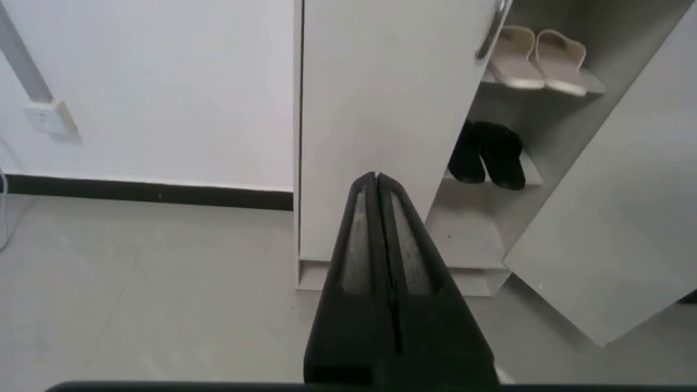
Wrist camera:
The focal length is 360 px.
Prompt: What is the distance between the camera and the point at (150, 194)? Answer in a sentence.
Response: The camera is separated from the point at (150, 194) by 957 millimetres.

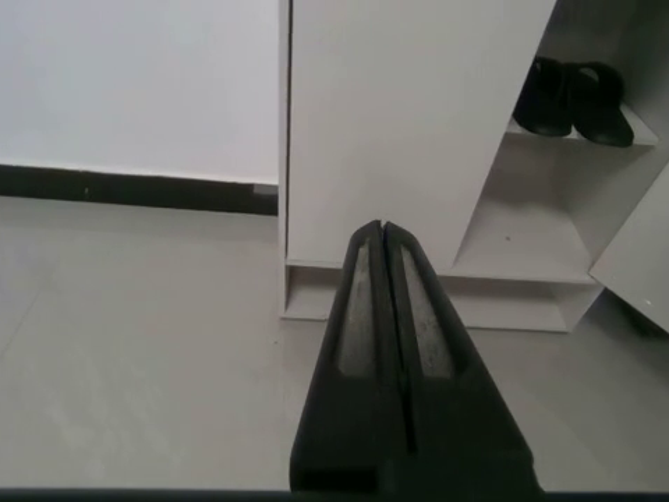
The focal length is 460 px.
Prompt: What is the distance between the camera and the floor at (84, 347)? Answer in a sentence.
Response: The camera is separated from the floor at (84, 347) by 675 millimetres.

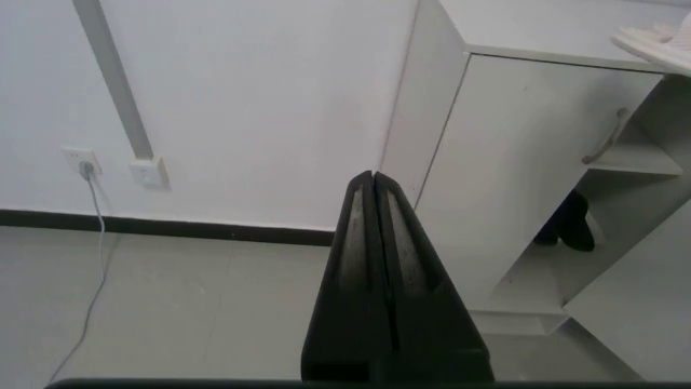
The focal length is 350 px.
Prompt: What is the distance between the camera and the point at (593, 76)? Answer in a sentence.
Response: The camera is separated from the point at (593, 76) by 406 millimetres.

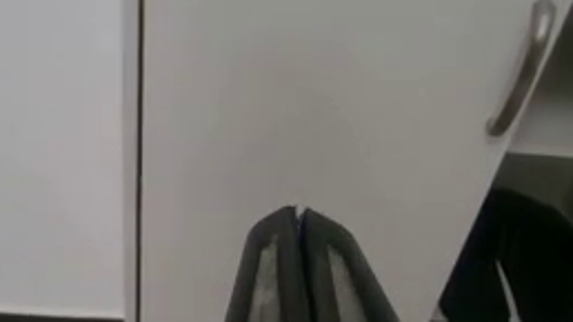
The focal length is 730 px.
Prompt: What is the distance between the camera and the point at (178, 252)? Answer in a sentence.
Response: The camera is separated from the point at (178, 252) by 503 millimetres.

